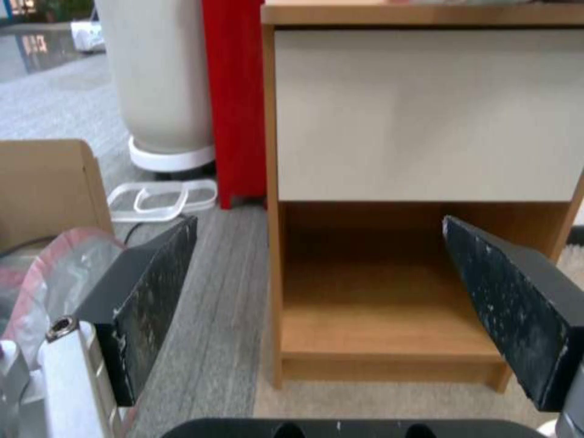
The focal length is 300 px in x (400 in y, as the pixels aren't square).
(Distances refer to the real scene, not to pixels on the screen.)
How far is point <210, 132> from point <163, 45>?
~0.243 metres
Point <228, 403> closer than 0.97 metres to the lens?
yes
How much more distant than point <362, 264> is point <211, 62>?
~0.136 metres
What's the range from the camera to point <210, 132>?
~1.014 metres
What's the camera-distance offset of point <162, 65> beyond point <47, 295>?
~0.388 metres
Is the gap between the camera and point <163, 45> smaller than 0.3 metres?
no
